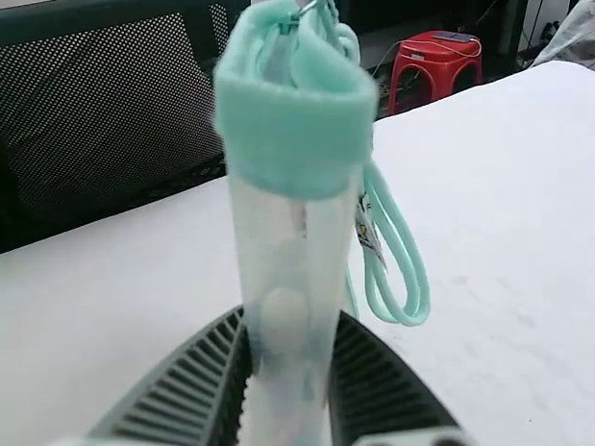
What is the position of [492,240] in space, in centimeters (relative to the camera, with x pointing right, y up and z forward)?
(15.6, -1.4, 35.0)

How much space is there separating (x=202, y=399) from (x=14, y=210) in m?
0.557

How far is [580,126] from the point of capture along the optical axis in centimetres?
47.6

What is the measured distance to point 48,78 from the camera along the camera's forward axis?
0.464 metres

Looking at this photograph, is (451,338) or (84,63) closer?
(451,338)

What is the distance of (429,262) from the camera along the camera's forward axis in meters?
0.338

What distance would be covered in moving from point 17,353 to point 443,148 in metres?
0.430

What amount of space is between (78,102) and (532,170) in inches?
19.20

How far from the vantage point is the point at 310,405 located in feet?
0.397

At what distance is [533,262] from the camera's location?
32.7 cm

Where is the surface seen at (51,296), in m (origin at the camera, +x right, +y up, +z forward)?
(-0.203, -0.061, 0.358)

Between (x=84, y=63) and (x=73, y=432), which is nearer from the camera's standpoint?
(x=73, y=432)

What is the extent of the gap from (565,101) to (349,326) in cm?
53.8

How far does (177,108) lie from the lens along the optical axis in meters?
0.557

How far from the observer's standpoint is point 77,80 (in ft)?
1.570

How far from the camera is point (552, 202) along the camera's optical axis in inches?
14.97

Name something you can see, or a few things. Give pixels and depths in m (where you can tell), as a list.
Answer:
- pouch (292, 138): 0.081 m
- black mesh chair (103, 110)
